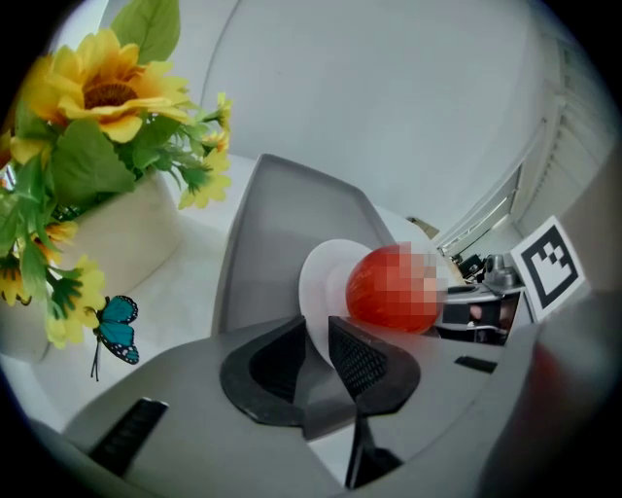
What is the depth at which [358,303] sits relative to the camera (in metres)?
0.12

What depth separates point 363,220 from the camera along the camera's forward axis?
0.917ft

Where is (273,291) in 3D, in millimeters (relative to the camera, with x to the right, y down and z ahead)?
(-34, 37, 120)

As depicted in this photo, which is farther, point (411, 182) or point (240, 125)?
point (411, 182)

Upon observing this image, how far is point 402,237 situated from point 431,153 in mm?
448

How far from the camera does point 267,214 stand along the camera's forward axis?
17.2cm

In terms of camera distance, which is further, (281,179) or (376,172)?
(376,172)

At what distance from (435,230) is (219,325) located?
1.45 meters

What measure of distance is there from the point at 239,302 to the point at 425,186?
884 mm

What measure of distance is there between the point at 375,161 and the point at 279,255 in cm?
52.4

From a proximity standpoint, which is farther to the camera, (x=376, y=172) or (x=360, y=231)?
(x=376, y=172)

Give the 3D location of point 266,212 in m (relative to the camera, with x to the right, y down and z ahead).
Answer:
(-0.057, -0.043, 0.173)

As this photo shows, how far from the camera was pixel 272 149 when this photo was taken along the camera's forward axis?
0.36 meters

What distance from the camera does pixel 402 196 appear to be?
2.100ft

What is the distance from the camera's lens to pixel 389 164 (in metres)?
0.49

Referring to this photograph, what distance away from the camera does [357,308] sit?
0.12 m

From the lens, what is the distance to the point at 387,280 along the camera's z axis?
94 millimetres
